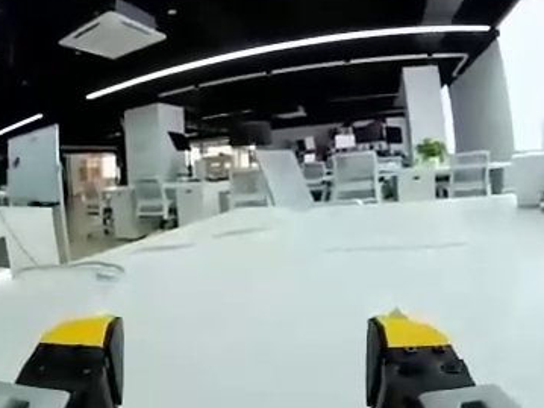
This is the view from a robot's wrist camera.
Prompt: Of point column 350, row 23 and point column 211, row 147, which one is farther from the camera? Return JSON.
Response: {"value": "point column 211, row 147"}

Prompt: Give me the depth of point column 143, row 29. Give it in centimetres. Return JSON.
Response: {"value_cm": 288}

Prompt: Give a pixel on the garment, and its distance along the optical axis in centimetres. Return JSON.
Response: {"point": null, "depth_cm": null}

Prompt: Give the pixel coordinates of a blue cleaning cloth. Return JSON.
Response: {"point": null}

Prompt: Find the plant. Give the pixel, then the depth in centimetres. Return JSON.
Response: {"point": [429, 150], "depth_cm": 345}

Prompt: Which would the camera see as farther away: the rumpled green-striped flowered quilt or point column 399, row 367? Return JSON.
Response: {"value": null}

